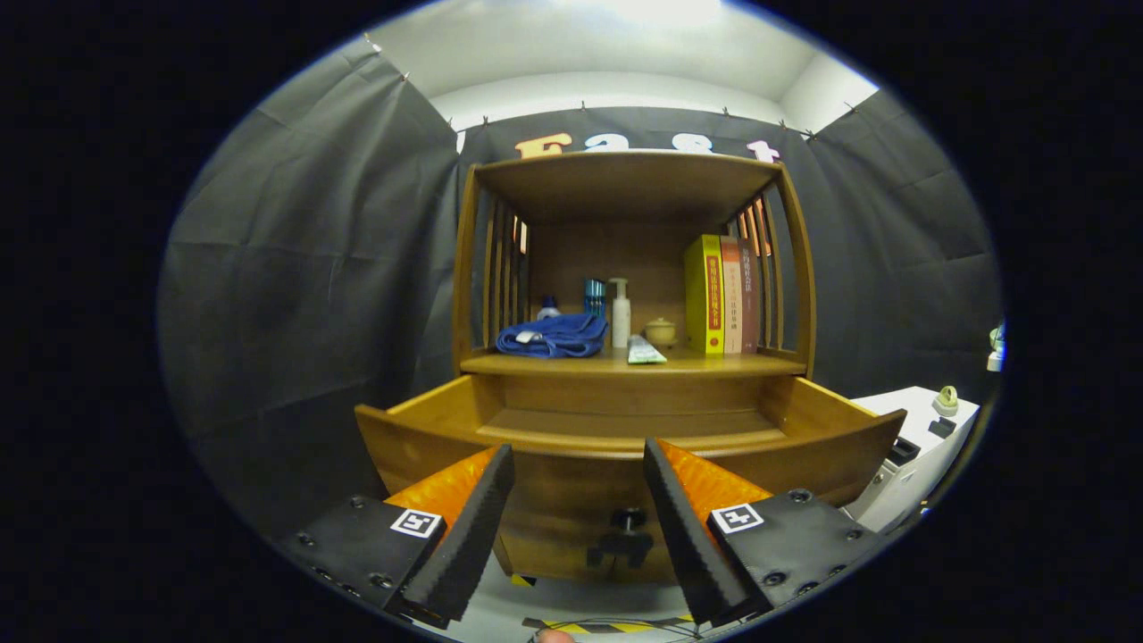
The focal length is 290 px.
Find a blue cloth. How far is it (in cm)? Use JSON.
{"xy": [573, 333], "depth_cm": 52.0}
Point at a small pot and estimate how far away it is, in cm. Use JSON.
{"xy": [661, 329], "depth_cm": 65.4}
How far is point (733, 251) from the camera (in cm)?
52.8
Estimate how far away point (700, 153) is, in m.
0.373
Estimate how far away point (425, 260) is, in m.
0.970
